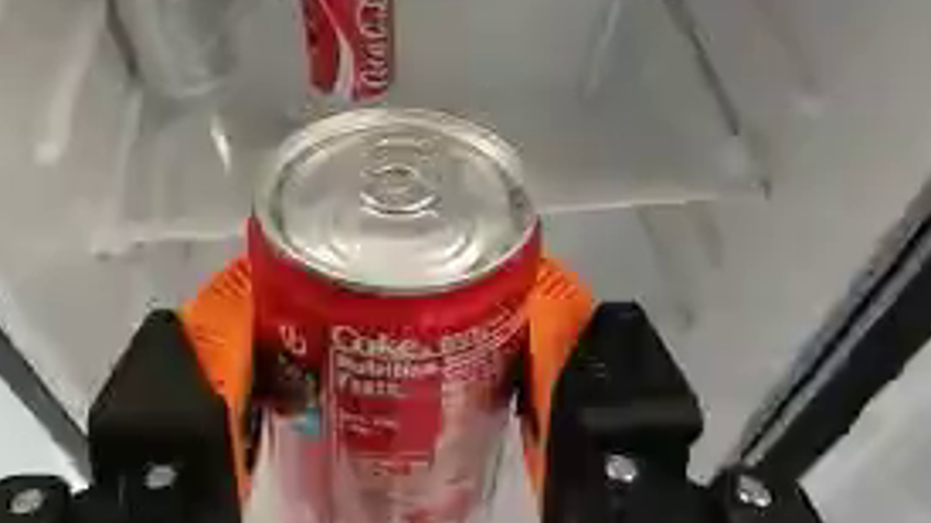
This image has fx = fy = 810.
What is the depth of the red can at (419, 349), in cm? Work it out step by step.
True size ≈ 4.6 cm
Endpoints: (259, 349), (521, 349)
Size in pixels = 521 − 259 = 262 px
Distance from the camera = focal length × true size / size in pixels = 810 × 4.6 / 262 = 14.2 cm
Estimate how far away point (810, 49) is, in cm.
41.8
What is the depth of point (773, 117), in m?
0.462
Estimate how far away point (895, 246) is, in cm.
37.6
